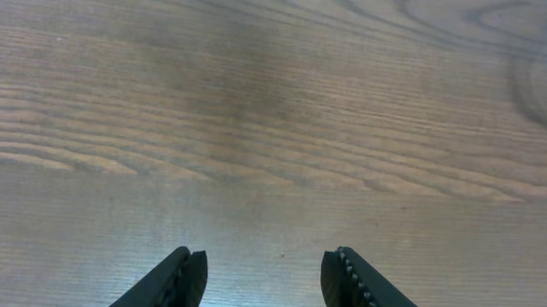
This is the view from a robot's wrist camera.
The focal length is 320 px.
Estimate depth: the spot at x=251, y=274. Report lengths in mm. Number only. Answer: 312
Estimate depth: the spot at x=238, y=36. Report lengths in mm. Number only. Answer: 360
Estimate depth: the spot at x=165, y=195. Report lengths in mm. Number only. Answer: 311
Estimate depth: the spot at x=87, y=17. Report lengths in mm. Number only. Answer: 331
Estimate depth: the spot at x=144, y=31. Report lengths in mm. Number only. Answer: 340
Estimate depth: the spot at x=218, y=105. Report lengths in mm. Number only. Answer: 340
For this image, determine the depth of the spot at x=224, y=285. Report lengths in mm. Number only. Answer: 306
